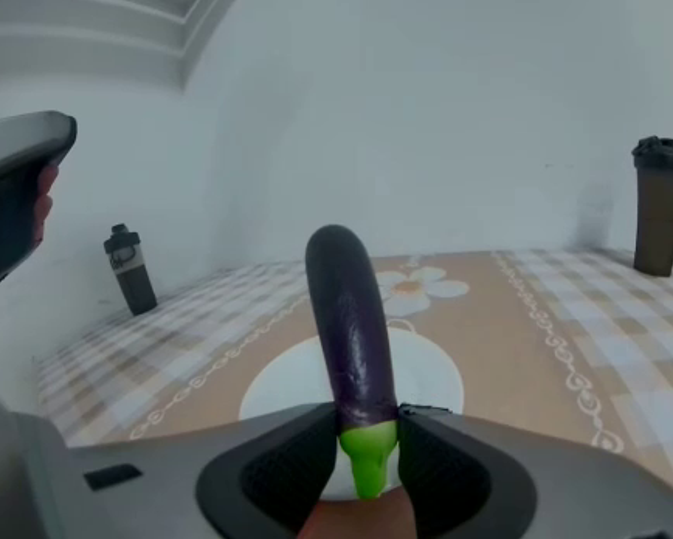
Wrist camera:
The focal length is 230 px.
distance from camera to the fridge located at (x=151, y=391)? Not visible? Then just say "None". None
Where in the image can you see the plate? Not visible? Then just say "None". (x=276, y=380)
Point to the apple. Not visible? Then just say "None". None
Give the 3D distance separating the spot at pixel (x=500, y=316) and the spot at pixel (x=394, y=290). 0.158 m
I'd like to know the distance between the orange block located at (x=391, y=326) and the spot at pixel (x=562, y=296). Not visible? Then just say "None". None
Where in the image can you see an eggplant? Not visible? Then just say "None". (x=349, y=313)
